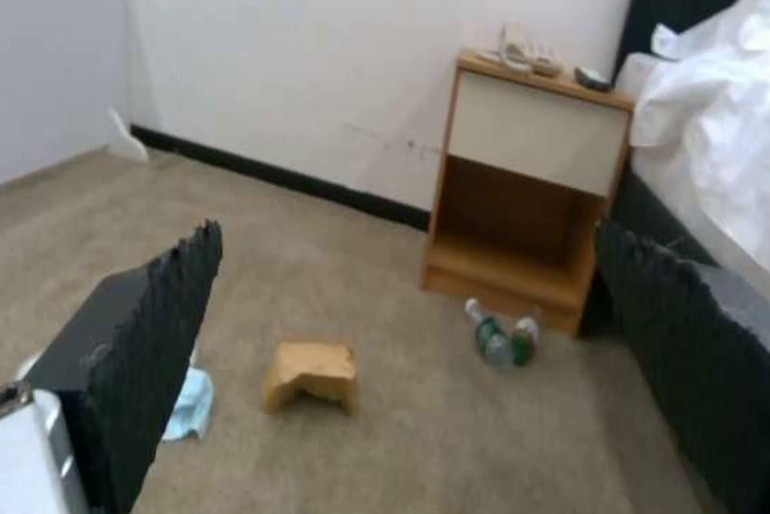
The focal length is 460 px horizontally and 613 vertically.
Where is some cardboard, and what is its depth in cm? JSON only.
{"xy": [309, 373], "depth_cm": 74.0}
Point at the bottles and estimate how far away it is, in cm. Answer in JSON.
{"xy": [503, 338], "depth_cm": 95.5}
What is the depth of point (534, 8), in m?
1.233
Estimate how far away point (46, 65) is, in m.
1.224
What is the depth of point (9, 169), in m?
1.164
